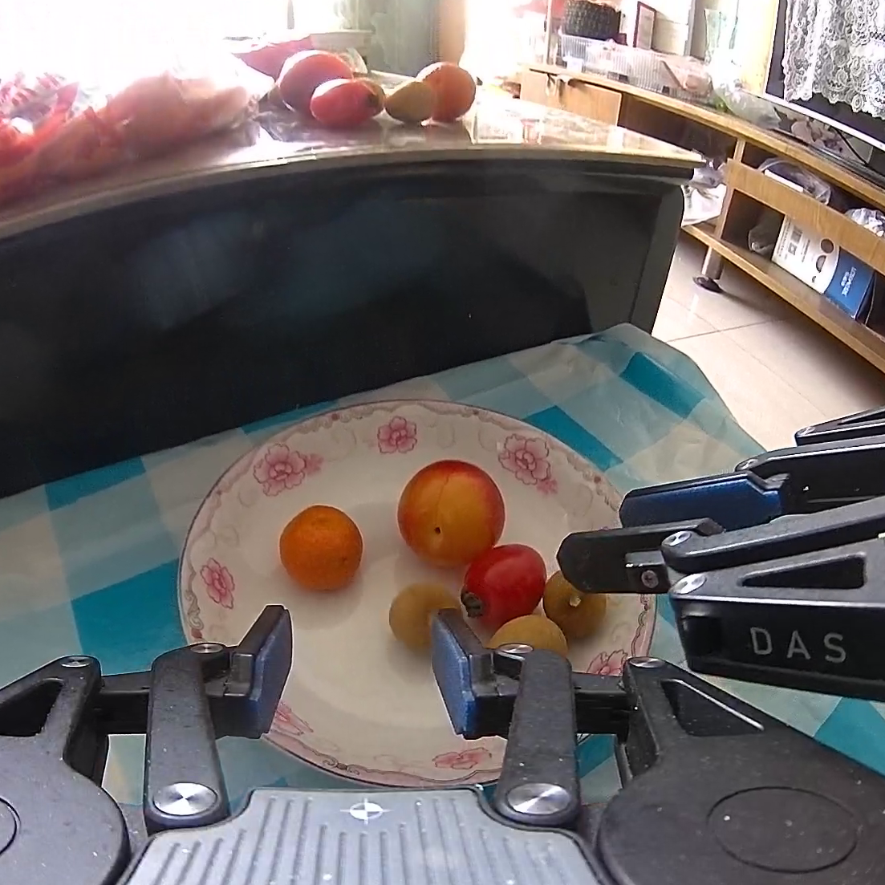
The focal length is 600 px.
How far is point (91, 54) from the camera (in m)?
0.193
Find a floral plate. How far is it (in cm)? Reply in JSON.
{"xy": [359, 711], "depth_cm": 19.3}
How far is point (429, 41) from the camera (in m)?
2.084
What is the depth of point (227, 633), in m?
0.201
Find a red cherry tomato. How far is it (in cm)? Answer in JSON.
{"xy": [502, 587], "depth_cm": 20.3}
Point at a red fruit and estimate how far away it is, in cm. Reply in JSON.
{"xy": [342, 102], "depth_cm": 24.9}
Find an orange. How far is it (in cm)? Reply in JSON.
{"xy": [319, 544], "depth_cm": 21.8}
